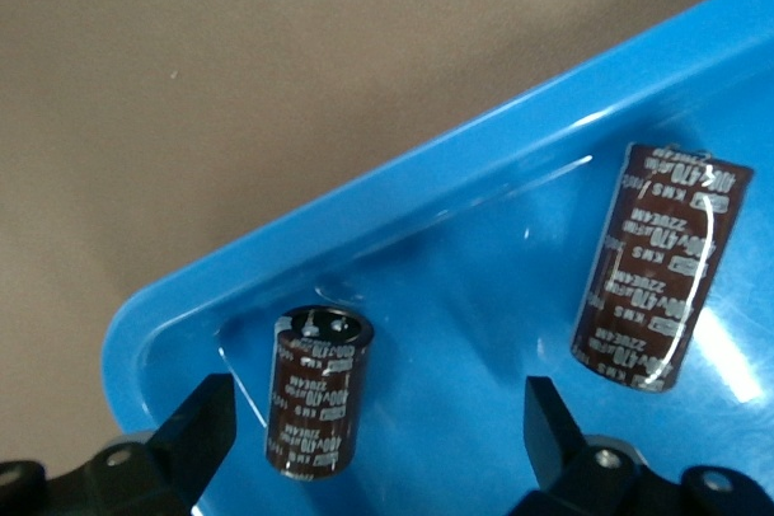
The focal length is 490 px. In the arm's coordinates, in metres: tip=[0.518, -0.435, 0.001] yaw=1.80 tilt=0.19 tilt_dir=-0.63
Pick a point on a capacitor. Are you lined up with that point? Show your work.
Capacitor: at (319, 392)
Where the gripper would land: (382, 394)
Offset right in the picture ≈ -0.012 m
Offset up in the picture ≈ 0.017 m
Picture right, in the arm's axes = (cos(yaw), sin(yaw)) = (cos(1.80), sin(1.80)) = (-0.227, 0.974)
Picture up, in the arm's axes = (-sin(yaw), cos(yaw)) = (-0.974, -0.227)
Move = offset right · picture right + offset up · picture up = -0.012 · (-0.227, 0.974) + 0.017 · (-0.974, -0.227) = (-0.014, -0.016) m
Target = tip + move = (0.518, -0.435) + (-0.014, -0.016) = (0.504, -0.451) m
Length of the move = √((-0.014)² + (-0.016)²) = 0.021 m
Lined up (within 0.02 m)? 0.021 ≥ 0.02, so no
